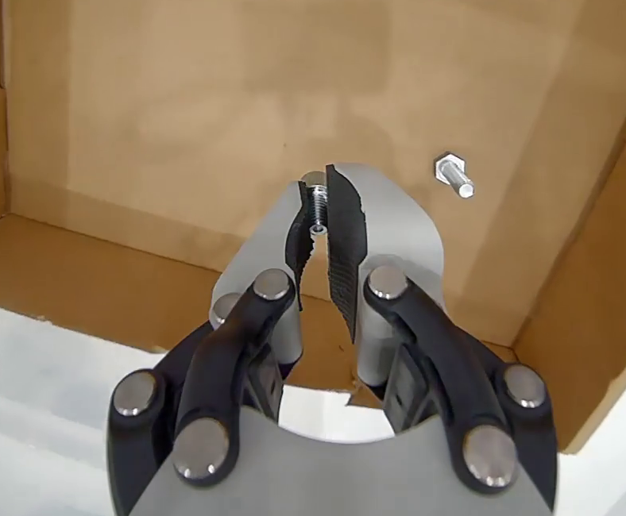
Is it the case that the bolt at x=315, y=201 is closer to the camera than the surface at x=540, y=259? Yes.
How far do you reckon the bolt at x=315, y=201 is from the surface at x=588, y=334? ~13.7 centimeters.
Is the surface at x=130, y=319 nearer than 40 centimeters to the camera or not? Yes.
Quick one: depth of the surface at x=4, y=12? ~17.4 centimeters.
